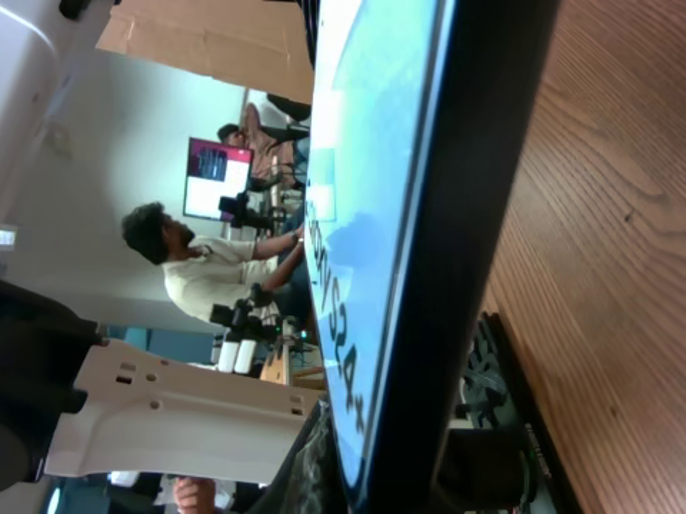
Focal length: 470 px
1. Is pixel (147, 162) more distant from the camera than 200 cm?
Yes
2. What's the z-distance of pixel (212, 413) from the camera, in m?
0.28
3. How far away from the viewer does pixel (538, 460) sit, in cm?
37
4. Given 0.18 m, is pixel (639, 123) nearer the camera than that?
No
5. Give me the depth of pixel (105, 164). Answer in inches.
138
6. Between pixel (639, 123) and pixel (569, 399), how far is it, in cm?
23
